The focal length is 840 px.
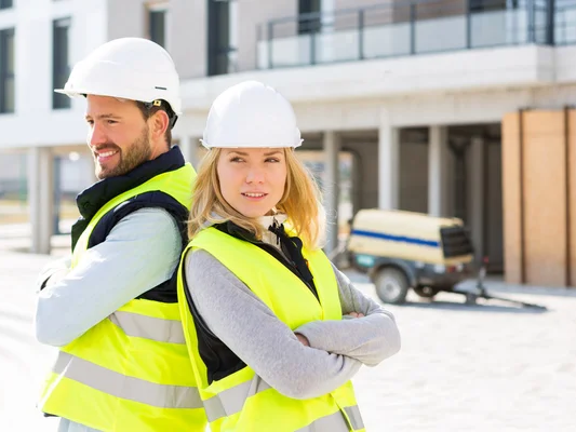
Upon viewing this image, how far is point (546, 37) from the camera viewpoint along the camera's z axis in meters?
16.6

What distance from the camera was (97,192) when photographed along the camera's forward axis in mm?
2635

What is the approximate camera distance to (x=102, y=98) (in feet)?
8.80

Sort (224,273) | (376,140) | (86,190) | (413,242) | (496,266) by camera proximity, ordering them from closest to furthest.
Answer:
1. (224,273)
2. (86,190)
3. (413,242)
4. (496,266)
5. (376,140)

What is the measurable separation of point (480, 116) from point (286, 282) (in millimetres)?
16286

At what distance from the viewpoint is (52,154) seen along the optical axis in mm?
28381

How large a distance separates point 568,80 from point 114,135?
15337 millimetres

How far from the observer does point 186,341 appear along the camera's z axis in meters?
2.41

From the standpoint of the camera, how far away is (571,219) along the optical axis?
16.9 m

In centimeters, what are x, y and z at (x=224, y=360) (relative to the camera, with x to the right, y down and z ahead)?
(-17, 39, 228)

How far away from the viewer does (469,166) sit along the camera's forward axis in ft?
84.2

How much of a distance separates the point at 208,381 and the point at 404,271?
1226 cm

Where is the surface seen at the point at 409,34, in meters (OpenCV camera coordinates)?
(2.55, -3.84, 17.65)

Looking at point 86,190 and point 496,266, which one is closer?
point 86,190

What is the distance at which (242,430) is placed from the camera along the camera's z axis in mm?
2195

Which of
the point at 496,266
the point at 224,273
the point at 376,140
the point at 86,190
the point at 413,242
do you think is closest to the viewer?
the point at 224,273

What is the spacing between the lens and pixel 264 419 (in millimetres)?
2213

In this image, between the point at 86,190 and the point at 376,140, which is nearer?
the point at 86,190

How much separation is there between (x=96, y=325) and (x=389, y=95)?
1665 cm

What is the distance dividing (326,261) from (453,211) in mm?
22685

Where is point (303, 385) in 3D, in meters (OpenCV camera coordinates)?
(0.04, 0.43, 2.15)

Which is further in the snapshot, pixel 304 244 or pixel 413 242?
pixel 413 242

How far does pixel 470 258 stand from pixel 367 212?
1.97 meters
